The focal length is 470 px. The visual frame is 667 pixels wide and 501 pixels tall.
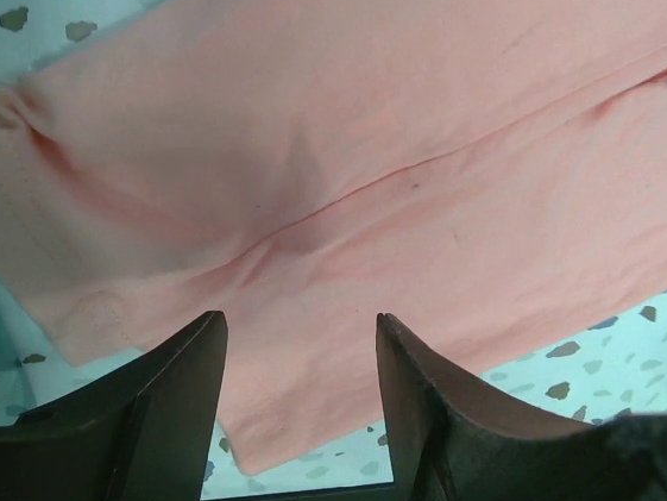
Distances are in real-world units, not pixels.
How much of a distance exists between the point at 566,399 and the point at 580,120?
19.2cm

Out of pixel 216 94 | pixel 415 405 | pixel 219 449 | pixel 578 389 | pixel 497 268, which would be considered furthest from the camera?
pixel 578 389

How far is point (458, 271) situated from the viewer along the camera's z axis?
0.706ft

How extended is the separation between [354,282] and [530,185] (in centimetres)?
8.6

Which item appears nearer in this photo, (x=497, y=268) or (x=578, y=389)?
(x=497, y=268)

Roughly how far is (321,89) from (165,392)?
10.9 cm

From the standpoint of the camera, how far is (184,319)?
0.195 meters

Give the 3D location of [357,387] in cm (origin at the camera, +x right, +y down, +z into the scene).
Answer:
(1.2, 7.2, 24.4)

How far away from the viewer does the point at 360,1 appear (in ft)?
0.468

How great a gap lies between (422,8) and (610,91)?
87mm

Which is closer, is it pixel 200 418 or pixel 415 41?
pixel 200 418

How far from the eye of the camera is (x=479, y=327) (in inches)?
9.46

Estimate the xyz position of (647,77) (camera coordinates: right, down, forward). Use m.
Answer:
(0.123, -0.068, 0.181)

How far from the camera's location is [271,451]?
0.849ft

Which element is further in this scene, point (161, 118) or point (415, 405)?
point (161, 118)

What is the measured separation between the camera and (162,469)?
0.286 ft

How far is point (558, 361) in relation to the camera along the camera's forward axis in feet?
0.895

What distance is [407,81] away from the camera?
160mm

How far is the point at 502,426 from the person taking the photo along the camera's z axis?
63 millimetres

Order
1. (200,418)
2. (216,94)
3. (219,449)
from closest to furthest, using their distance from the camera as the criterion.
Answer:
(200,418)
(216,94)
(219,449)

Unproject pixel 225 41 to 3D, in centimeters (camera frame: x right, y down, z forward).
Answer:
(-3.3, -6.4, 14.0)

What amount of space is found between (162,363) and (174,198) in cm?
8.2

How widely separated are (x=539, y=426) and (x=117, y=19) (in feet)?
0.473
